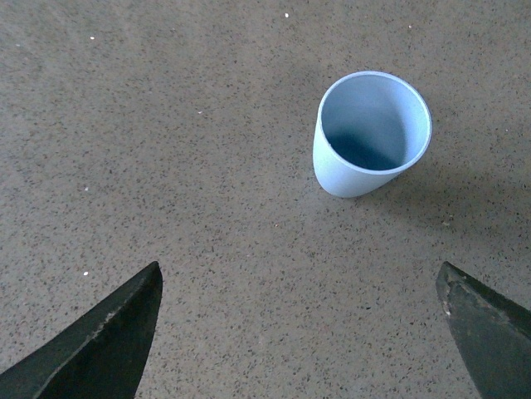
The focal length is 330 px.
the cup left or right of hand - Right
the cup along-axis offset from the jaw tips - 206 mm
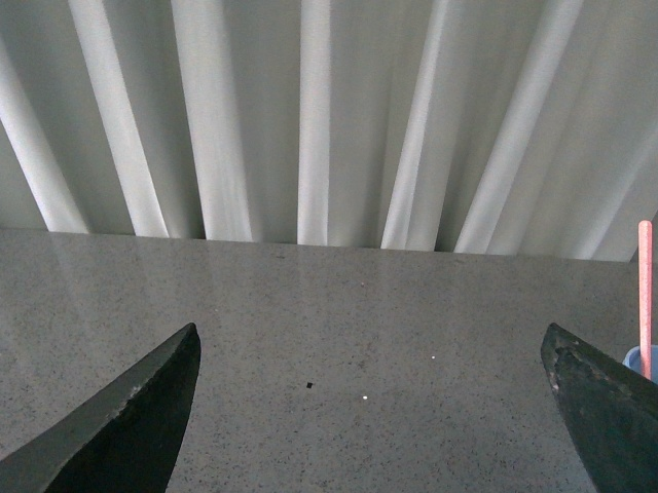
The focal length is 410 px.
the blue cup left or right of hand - Right
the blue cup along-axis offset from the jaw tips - 173 mm
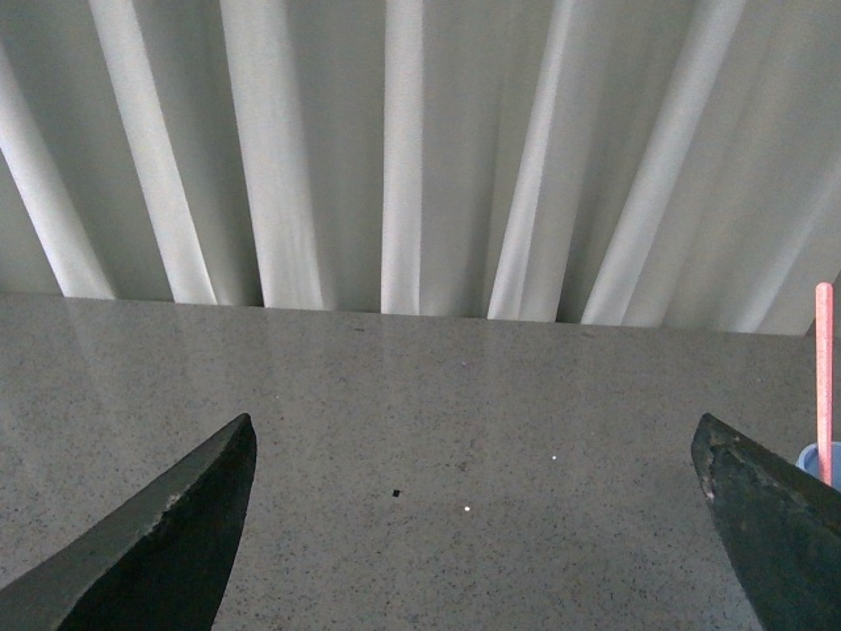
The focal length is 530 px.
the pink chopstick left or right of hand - Right
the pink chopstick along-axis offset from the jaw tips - 160 mm
